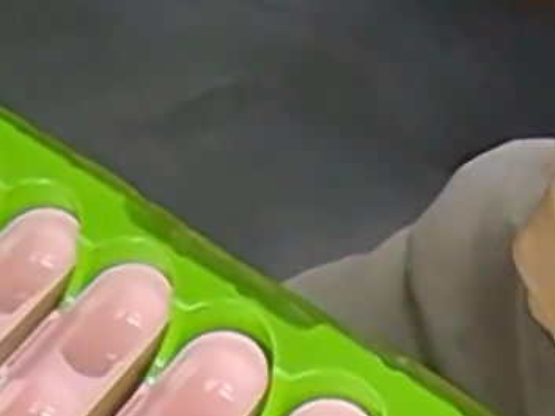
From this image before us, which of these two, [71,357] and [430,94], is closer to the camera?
[71,357]

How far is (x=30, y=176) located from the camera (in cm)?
28.1

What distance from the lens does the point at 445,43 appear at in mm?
1295

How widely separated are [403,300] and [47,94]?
862 mm

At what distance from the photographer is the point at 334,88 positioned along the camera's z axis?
1305 millimetres

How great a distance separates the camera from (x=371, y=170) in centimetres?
133.4

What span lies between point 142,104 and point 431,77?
344 mm

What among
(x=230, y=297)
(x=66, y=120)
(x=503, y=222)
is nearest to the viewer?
(x=230, y=297)

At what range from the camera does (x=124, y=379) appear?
258 mm

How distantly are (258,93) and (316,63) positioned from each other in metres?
0.08

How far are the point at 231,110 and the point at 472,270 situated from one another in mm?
851

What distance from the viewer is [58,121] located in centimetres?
123.9

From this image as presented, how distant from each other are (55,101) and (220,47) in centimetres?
21.9

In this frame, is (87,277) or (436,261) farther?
(436,261)

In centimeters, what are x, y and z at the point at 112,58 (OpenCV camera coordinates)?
(-19.5, -17.7, 131.3)

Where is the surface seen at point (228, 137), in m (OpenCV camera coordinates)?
(-0.057, -0.083, 1.289)

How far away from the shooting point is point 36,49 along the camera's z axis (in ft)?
4.29

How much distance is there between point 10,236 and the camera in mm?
284

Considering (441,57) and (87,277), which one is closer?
(87,277)

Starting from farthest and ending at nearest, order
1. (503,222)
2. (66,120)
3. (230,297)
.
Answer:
(66,120)
(503,222)
(230,297)

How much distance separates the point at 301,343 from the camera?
0.797 ft

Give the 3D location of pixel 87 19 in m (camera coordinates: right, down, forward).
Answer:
(-0.228, -0.226, 1.329)
